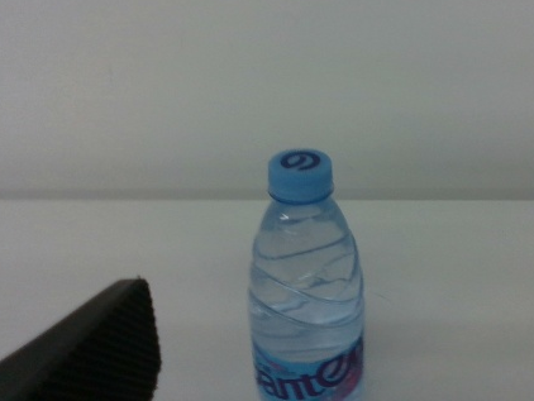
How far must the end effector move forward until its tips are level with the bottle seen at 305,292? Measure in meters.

0.137 meters

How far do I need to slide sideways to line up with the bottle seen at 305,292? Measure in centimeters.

left: 2.2 centimeters

